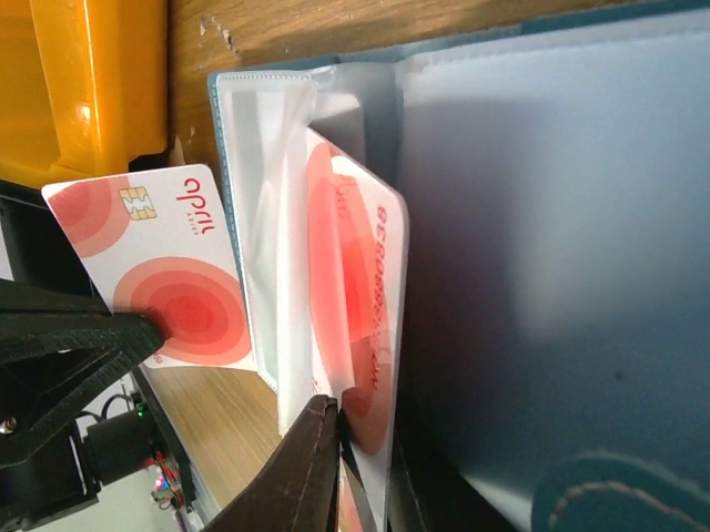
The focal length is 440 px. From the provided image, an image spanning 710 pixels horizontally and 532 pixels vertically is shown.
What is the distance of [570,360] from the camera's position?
0.067 metres

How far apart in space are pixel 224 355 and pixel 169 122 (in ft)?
0.366

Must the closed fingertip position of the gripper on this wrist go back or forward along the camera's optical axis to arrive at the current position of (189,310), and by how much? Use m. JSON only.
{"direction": "forward", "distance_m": 0.067}

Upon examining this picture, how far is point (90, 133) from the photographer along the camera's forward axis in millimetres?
162

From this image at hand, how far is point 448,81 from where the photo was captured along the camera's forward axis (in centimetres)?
7.1

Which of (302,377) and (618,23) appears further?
(302,377)

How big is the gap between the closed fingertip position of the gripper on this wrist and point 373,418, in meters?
0.020

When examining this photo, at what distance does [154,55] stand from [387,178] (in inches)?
5.30

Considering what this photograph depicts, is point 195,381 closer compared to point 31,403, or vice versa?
point 31,403

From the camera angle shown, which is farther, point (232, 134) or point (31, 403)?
point (31, 403)

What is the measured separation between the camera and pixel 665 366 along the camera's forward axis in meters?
0.056

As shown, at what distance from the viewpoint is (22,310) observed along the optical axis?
0.511 feet

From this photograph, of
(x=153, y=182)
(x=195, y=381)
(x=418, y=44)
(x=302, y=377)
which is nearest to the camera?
(x=418, y=44)

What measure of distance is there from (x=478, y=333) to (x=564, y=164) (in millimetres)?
33

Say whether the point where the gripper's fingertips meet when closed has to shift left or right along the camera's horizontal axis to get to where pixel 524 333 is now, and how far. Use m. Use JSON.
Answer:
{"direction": "right", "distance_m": 0.027}

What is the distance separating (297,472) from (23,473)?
0.439m

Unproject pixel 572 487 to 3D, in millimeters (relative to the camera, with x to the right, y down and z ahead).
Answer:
(36, 37, 72)

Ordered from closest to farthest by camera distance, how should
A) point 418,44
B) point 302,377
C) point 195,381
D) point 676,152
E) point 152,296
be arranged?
point 676,152 → point 418,44 → point 302,377 → point 152,296 → point 195,381

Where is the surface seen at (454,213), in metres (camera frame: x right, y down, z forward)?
(0.017, -0.010, 0.077)

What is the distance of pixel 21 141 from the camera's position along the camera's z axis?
183 millimetres

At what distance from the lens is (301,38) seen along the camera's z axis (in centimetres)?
10.3

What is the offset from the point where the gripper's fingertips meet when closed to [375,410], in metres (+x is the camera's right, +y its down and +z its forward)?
(0.003, -0.008, -0.020)

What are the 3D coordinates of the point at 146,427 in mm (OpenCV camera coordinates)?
(-215, 163, 440)

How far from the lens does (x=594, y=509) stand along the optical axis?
7.0 centimetres

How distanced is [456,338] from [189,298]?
11.0cm

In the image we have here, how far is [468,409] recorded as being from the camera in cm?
8.7

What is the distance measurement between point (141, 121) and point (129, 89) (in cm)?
1.8
